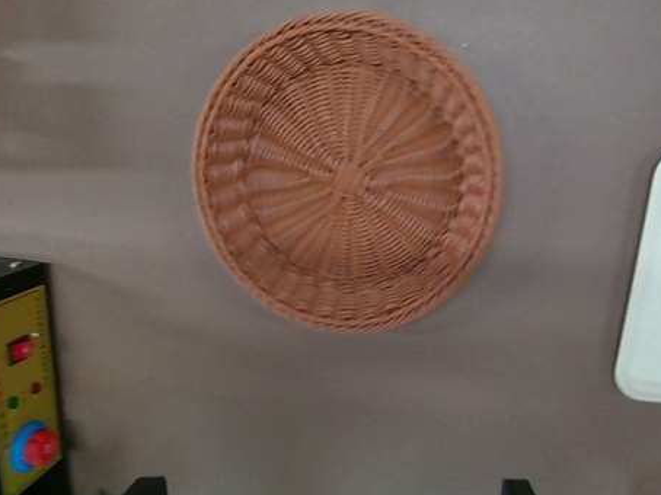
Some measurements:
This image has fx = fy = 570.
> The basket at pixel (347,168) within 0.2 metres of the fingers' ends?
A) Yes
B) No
B) No
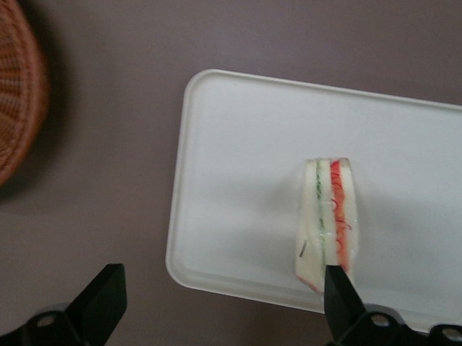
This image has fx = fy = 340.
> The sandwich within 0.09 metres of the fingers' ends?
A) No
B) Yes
A) No
